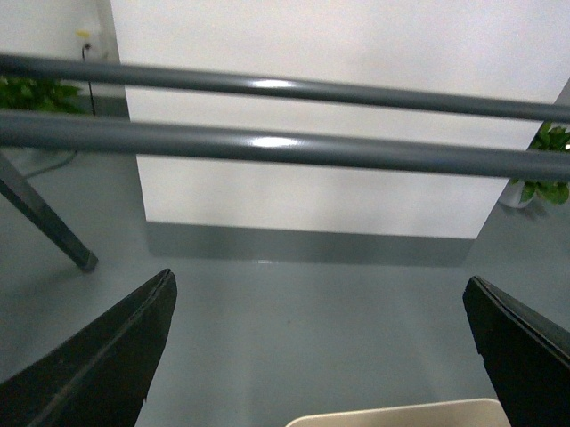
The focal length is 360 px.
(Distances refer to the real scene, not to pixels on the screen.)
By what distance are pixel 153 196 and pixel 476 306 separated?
0.811m

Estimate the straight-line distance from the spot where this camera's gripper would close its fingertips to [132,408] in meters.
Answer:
0.056

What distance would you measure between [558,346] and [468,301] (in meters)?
0.029

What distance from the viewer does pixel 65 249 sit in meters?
0.774

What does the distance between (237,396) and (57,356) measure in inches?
27.85

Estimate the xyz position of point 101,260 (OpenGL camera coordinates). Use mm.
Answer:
(-475, -108, -921)

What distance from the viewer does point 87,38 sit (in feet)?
4.139

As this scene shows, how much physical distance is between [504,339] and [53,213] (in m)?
0.815

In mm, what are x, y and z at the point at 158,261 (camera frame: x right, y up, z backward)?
(-331, -115, -937)

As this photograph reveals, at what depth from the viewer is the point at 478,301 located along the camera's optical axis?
9.3 centimetres

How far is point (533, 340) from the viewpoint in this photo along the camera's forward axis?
0.074 metres

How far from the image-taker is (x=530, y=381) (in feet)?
0.249

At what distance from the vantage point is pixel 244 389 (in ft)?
2.321

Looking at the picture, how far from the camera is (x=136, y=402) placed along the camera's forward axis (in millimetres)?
81

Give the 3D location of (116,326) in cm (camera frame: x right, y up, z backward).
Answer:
(-3.5, -2.2, -7.3)

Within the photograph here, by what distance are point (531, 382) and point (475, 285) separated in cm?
2.6

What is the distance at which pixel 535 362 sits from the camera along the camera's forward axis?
74 millimetres

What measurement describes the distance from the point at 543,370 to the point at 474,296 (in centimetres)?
2.5

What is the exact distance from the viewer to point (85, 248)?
0.834 metres

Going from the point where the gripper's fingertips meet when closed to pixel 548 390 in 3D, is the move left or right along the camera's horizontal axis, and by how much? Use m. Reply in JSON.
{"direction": "right", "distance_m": 0.043}
